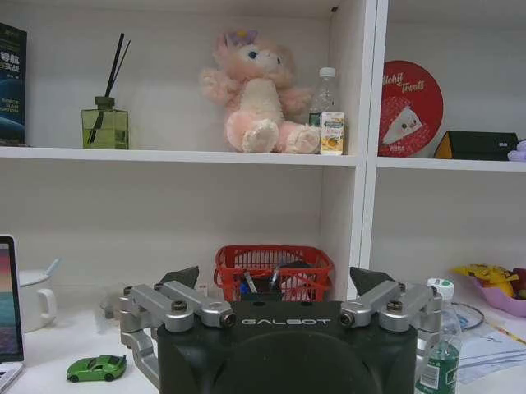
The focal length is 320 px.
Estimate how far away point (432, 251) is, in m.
0.86
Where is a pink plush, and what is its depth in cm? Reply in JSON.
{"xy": [252, 82], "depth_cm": 65.6}
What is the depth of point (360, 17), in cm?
56.5
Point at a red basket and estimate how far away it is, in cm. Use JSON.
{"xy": [300, 283], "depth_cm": 66.4}
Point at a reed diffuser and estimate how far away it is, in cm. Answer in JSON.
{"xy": [104, 123], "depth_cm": 70.8}
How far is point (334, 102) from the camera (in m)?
0.66
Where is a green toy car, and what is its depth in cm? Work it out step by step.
Pixel: (107, 367)
Edges: (68, 369), (125, 367)
Apparent size = √((125 - 68)² + (369 - 367)²) = 57 px
Physical size ≈ 8.4 cm
Distance from the camera = focal length × physical size / apparent size = 320 × 8.4 / 57 = 47.2 cm
